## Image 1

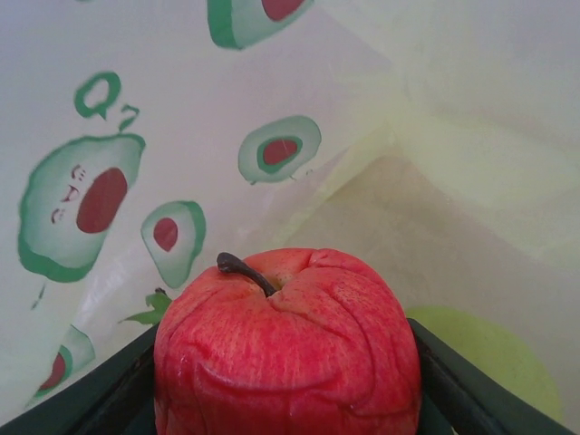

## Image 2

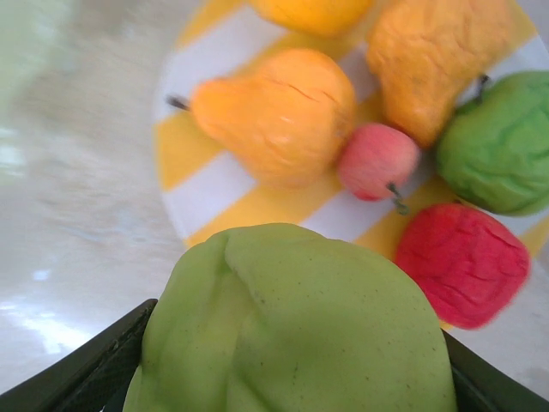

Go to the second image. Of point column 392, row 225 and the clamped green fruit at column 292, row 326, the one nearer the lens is the clamped green fruit at column 292, row 326.
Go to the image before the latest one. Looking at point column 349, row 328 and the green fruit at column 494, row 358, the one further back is the green fruit at column 494, row 358.
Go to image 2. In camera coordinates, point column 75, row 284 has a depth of 20.2 cm.
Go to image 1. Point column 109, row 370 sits 7.0 cm from the camera.
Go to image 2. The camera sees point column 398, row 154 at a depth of 17.2 cm.
